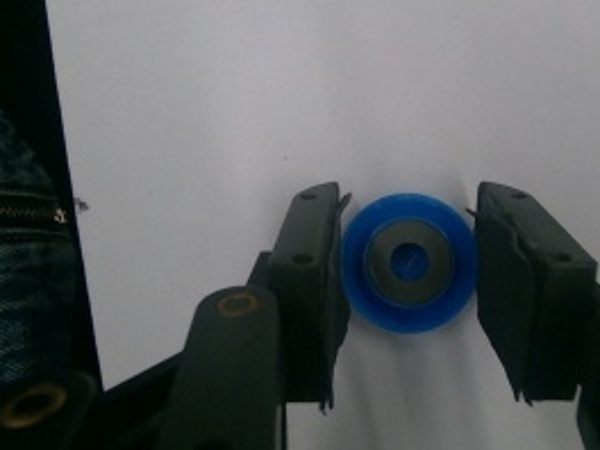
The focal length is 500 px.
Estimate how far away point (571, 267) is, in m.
0.066
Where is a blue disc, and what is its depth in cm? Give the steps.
Pixel: (407, 239)
Opposite edges: (406, 193), (413, 329)
Size in the image = sqrt((413 - 406)^2 + (329 - 193)^2) = 136 px
True size ≈ 2.6 cm
Distance = focal length * true size / size in the image = 500 * 2.6 / 136 = 9.6 cm
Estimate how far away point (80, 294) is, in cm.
18.0
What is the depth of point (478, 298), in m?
0.092
